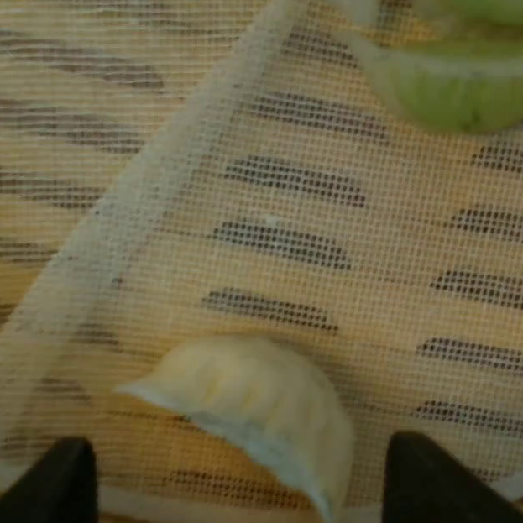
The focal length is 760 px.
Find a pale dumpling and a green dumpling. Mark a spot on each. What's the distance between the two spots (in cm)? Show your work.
Pale dumpling: pixel (258, 398), depth ≈ 16.1 cm
Green dumpling: pixel (459, 86), depth ≈ 14.2 cm
Gap in the image plane ≈ 7.1 cm
Depth gap = 16.1 - 14.2 = 1.9 cm
Straight-line distance = √(gap in the image plane² + depth gap²) = √(7.1² + 1.9²) = 7.3 cm
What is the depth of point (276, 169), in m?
0.161
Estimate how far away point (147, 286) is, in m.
0.165
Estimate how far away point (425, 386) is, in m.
0.167
